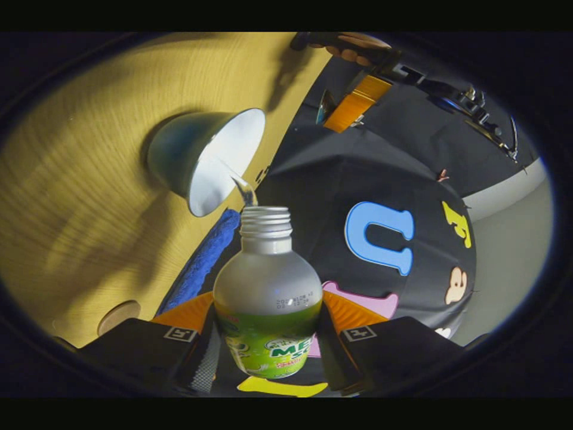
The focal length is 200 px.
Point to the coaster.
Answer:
[119,315]

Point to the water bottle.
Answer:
(268, 298)

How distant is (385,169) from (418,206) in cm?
20.6

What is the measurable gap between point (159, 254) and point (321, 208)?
1.787ft

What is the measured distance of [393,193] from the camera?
0.608 meters

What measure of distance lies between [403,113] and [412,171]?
0.274 meters

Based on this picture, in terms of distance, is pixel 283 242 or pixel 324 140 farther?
pixel 324 140

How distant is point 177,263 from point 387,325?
282 mm

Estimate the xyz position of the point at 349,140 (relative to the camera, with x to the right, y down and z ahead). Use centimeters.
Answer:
(23.1, -30.4, 61.2)

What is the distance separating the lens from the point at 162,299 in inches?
9.55

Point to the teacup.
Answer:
(210, 158)

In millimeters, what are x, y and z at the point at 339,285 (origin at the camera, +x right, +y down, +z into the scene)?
(173, 253, 553)

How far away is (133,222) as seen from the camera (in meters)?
0.106

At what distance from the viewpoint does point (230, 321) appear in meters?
0.091

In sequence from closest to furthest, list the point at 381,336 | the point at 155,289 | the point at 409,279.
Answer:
the point at 381,336 < the point at 155,289 < the point at 409,279

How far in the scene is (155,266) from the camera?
17.5cm

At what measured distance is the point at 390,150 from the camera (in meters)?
0.594

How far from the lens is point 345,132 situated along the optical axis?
0.613 meters

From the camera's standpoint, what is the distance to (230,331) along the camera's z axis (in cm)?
9.3

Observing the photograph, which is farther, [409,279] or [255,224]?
[409,279]
